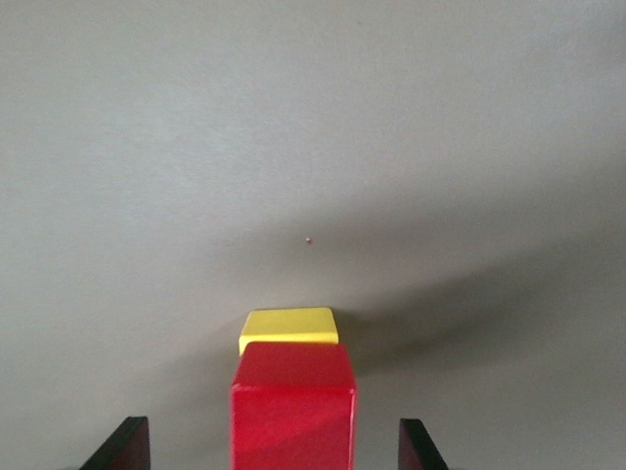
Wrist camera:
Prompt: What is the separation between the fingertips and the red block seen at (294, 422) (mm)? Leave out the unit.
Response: 8

